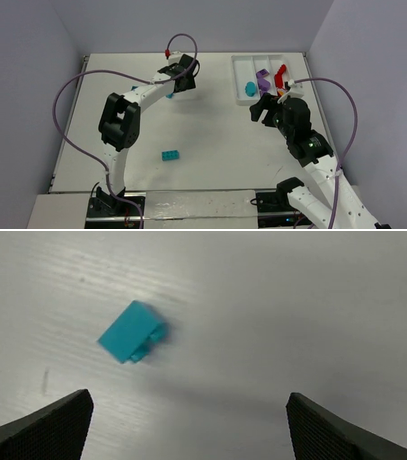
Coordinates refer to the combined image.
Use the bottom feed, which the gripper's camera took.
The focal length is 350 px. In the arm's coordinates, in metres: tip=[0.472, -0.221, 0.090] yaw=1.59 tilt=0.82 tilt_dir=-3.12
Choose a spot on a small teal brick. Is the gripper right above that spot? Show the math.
Small teal brick: pixel (133, 333)
Where the gripper would land: (194, 377)
Error right in the image ≈ -0.032 m
Error up in the image ≈ 0.028 m
Image right, in the arm's axes = (cos(yaw), sin(yaw)) = (cos(1.59), sin(1.59)) = (-0.019, 1.000)
Image up, in the arm's axes = (-sin(yaw), cos(yaw)) = (-1.000, -0.019)
Move = error right × image right + error up × image up = -0.032 × (-0.019, 1.000) + 0.028 × (-1.000, -0.019) = (-0.027, -0.033) m
New position = tip + move = (0.472, -0.221) + (-0.027, -0.033) = (0.445, -0.254) m
Length of the move = √((-0.027)² + (-0.033)²) = 0.043 m
Lined up (within 0.02 m)? 0.043 ≥ 0.02, so no
